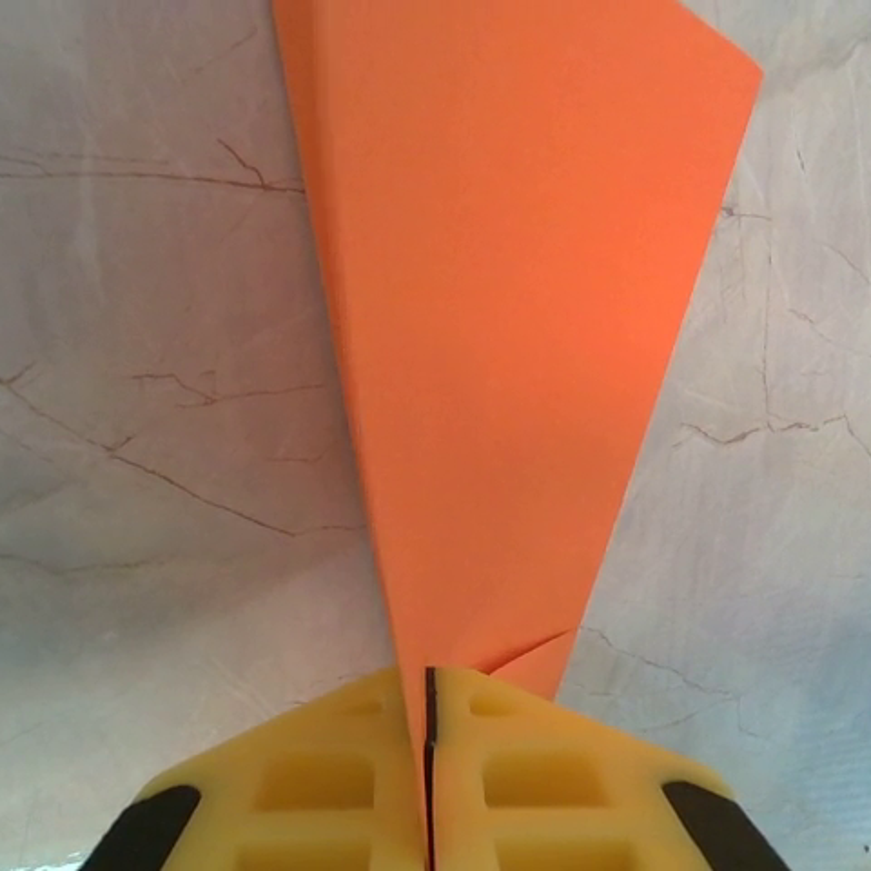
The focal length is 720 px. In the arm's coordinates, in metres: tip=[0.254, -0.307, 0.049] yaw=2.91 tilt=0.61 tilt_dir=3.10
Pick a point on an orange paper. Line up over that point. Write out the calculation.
Orange paper: at (518, 162)
Going straight down, the gripper lands at: (318, 599)
Error right in the image ≈ 0.037 m
Error up in the image ≈ 0.067 m
Image right, in the arm's axes = (cos(yaw), sin(yaw)) = (cos(2.91), sin(2.91)) = (-0.973, 0.230)
Image up, in the arm's axes = (-sin(yaw), cos(yaw)) = (-0.230, -0.973)
Move = error right × image right + error up × image up = 0.037 × (-0.973, 0.230) + 0.067 × (-0.230, -0.973) = (-0.051, -0.057) m
Target = tip + move = (0.254, -0.307) + (-0.051, -0.057) = (0.203, -0.364) m
Length of the move = √((-0.051)² + (-0.057)²) = 0.076 m
Lined up already (within 0.02 m)? 0.076 ≥ 0.02, so no
